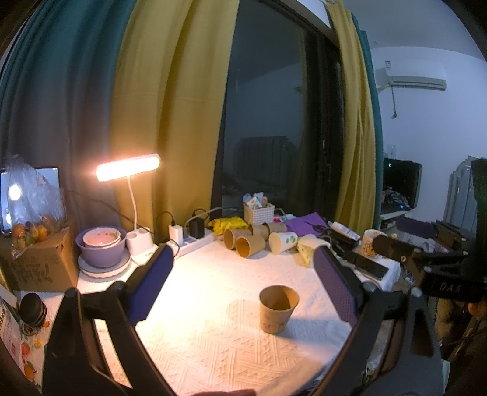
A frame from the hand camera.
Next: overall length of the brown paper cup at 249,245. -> roughly 92 millimetres
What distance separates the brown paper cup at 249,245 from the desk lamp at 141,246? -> roughly 336 millimetres
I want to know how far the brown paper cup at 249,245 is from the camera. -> roughly 545 millimetres
